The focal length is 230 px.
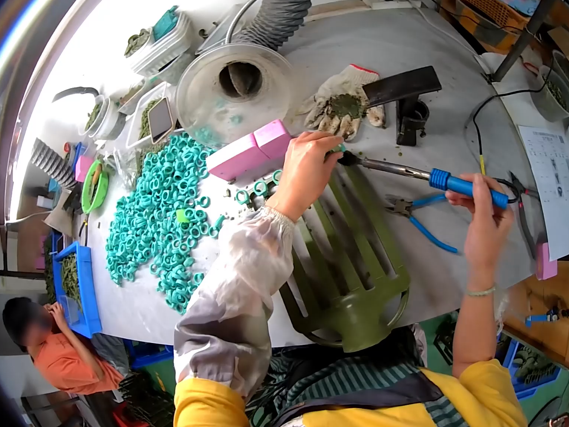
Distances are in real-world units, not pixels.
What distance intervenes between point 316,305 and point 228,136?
1.194 ft

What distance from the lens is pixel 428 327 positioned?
2.857ft

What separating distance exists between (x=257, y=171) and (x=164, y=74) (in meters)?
0.52

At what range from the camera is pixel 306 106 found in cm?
43.8

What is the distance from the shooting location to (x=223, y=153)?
0.41 metres

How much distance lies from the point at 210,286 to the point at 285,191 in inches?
6.14

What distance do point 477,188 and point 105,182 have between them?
3.288 feet

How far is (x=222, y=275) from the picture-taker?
0.897 ft

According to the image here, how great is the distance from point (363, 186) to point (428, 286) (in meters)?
0.21

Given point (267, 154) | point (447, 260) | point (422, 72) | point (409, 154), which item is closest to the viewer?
point (422, 72)

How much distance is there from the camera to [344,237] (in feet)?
1.23

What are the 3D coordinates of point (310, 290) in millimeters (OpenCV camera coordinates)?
(40, 121, 348)

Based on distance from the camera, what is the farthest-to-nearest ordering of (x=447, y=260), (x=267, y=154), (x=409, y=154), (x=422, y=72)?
(x=267, y=154), (x=409, y=154), (x=447, y=260), (x=422, y=72)

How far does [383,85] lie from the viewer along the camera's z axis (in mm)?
322

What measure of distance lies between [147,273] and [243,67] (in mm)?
594

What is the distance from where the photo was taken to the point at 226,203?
470 mm

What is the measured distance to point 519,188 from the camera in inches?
10.78

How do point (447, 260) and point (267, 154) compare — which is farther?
point (267, 154)

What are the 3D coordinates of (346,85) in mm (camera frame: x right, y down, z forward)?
(123, -273, 416)

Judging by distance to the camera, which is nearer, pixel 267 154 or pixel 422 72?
pixel 422 72

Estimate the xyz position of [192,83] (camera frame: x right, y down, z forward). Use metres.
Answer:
(-0.160, -0.219, 0.320)

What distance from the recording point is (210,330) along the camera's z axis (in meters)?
0.25
